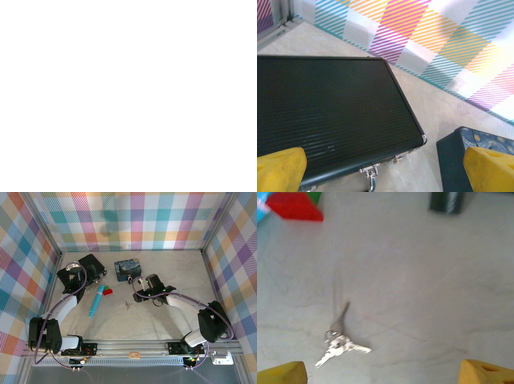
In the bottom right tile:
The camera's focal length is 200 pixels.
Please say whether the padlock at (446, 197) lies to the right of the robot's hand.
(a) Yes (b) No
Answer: a
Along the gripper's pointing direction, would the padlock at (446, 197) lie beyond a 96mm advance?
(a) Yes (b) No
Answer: a
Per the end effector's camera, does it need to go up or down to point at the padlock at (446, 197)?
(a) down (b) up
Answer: b
